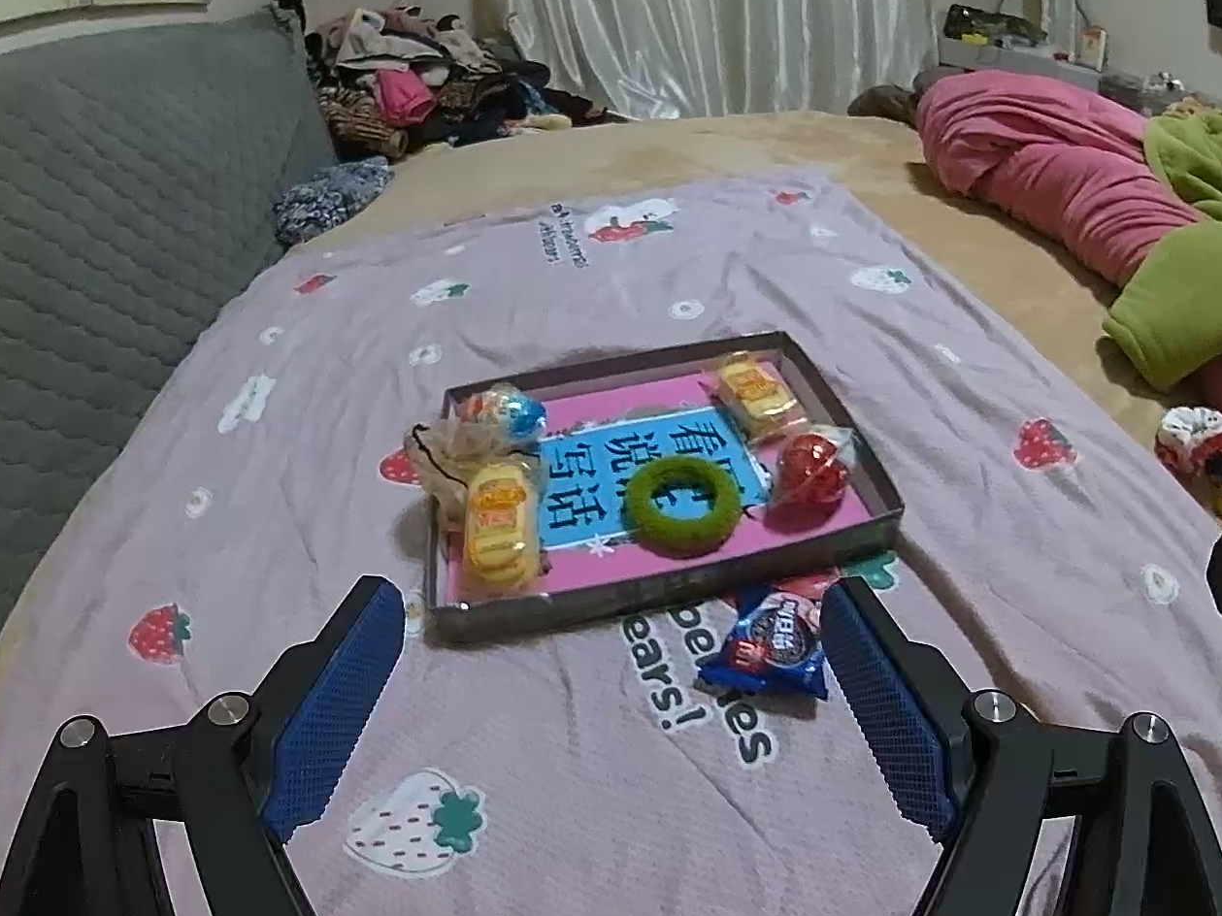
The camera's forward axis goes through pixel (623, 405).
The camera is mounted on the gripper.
1. Estimate where the small yellow snack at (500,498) is relative to the camera in 3D, returning x, y, z in mm with axes x right, y down, z forward.
(-71, 47, 357)
